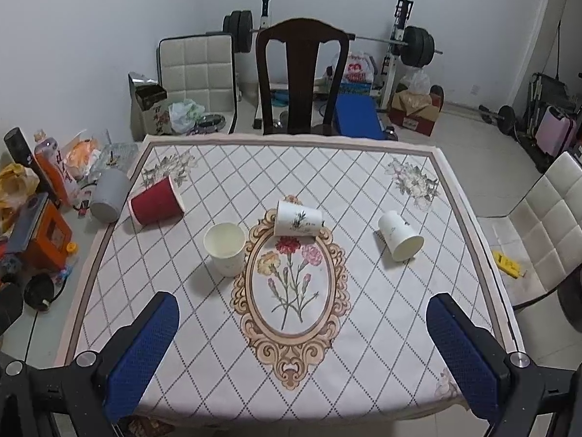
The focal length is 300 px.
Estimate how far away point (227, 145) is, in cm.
82.3
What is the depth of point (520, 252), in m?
0.988
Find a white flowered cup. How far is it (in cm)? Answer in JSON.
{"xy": [297, 218], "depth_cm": 58.6}
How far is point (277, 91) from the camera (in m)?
2.465
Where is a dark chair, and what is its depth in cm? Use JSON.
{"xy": [302, 73], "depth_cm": 131.6}
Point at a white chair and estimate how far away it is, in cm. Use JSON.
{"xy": [557, 229], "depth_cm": 84.5}
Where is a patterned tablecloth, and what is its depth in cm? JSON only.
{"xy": [188, 317], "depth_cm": 49.1}
